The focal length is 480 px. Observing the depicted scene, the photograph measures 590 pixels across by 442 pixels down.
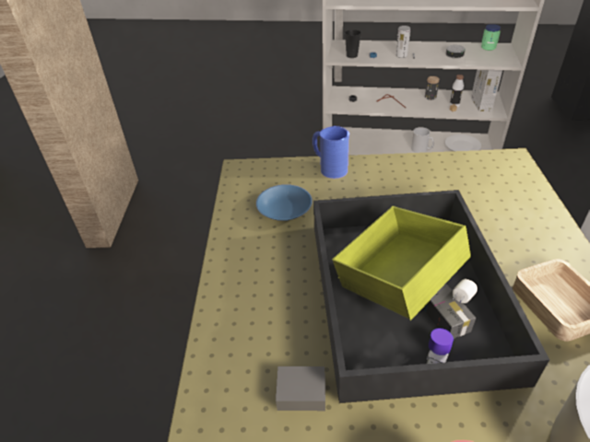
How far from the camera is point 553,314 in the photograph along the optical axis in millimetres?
781

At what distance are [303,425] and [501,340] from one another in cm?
35.6

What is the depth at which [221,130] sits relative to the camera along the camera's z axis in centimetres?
284.0

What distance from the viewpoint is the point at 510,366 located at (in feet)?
2.235

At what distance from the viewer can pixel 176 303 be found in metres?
1.856

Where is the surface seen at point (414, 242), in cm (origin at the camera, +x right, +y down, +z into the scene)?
(22.4, 4.1, 89.1)

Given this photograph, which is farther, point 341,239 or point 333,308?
point 341,239

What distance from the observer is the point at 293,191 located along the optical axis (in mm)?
1096

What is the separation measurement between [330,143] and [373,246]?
30.9cm

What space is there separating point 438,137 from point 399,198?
1.827 meters

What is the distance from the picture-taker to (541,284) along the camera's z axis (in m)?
0.871

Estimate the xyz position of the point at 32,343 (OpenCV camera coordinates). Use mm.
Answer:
(-963, 448, 1745)

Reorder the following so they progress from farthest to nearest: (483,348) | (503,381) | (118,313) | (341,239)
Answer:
(118,313) > (341,239) > (483,348) > (503,381)

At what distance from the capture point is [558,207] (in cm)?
103.4

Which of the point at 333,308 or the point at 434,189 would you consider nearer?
the point at 333,308

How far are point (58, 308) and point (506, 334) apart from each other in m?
1.679

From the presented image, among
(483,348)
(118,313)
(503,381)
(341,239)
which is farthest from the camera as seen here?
(118,313)

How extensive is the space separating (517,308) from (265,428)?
16.89 inches

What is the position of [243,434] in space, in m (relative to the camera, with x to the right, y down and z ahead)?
(-0.074, 0.310, 0.690)

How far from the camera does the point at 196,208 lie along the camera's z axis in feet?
7.521

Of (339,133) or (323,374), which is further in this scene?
(339,133)

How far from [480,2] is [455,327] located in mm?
1754

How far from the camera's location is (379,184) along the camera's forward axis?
1.124 m
